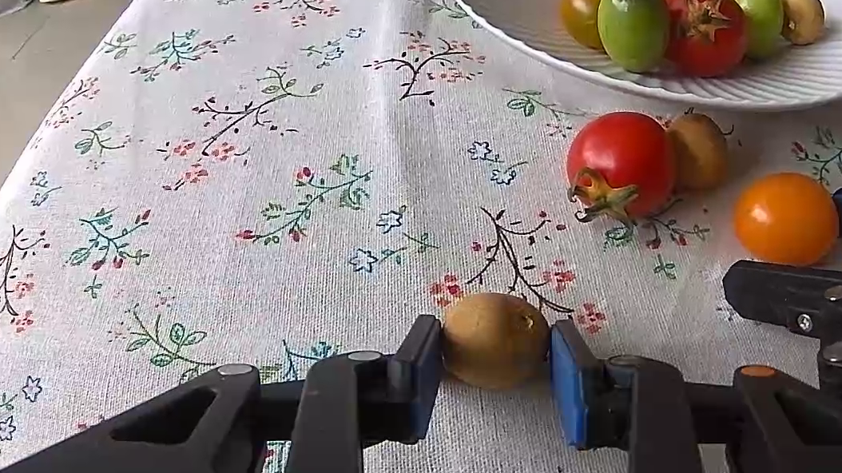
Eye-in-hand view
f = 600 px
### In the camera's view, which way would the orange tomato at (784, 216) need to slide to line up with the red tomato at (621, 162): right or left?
left

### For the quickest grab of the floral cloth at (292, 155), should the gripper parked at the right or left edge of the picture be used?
left

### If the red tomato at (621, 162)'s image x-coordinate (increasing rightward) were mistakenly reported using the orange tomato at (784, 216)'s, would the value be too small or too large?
too large

